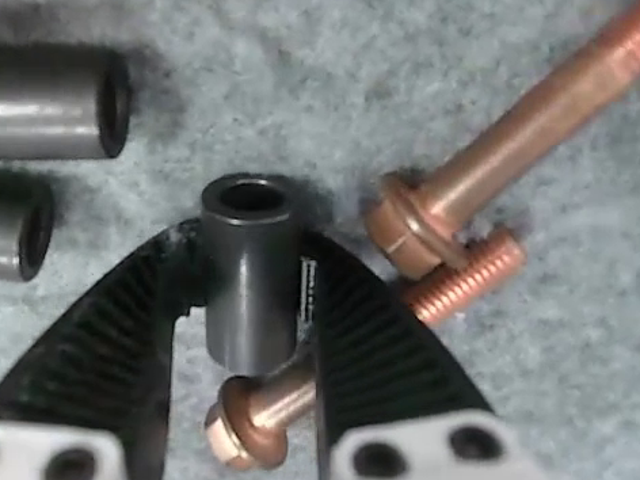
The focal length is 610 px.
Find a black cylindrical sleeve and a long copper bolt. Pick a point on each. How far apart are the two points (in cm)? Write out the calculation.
Black cylindrical sleeve: at (250, 274), depth ≈ 9.9 cm
Long copper bolt: at (534, 134), depth ≈ 9.2 cm
Offset in the image plane ≈ 4.8 cm
Depth offset = 9.9 - 9.2 = 0.7 cm
Straight-line distance = √(offset in the image plane² + depth offset²) = √(4.8² + 0.7²) = 4.9 cm
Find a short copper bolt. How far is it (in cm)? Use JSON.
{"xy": [247, 429], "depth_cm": 12.1}
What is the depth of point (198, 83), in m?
0.100
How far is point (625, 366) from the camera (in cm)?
12.7
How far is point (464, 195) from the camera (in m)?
0.096
